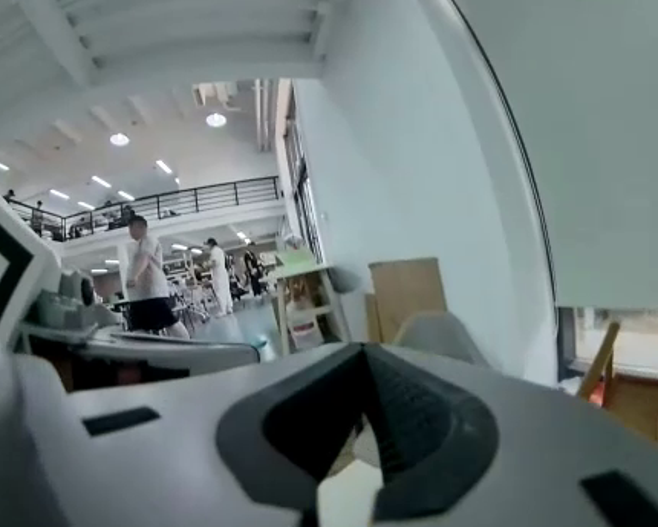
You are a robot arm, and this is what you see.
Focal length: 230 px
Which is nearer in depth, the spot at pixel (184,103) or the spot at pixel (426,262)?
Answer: Of the two, the spot at pixel (184,103) and the spot at pixel (426,262), the one nearest the camera is the spot at pixel (426,262).
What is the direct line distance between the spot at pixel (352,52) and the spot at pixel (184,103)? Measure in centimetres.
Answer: Straight-line distance, the spot at pixel (352,52) to the spot at pixel (184,103): 652.7 cm.
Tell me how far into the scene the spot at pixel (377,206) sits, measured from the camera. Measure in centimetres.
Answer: The spot at pixel (377,206) has a depth from the camera of 130.8 cm.
